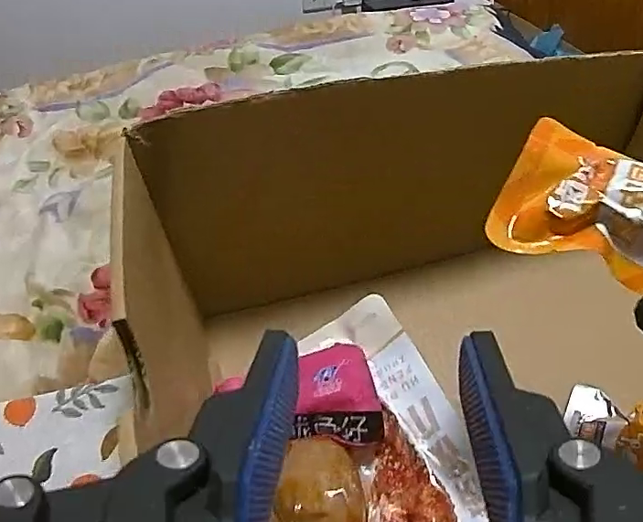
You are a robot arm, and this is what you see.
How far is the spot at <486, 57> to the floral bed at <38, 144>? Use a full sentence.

The direct distance between the spot at <486, 57> and the floral bed at <38, 144> works out to 94.3 cm.

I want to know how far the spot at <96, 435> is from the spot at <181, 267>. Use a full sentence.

From the spot at <96, 435> to the spot at <181, 267> it is 9.8 cm.

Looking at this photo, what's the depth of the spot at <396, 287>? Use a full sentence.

The range from the camera to the spot at <396, 287> is 32.0 cm.

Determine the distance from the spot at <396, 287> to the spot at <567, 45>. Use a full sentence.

The actual distance between the spot at <396, 287> and the spot at <567, 45> is close to 176.6 cm.

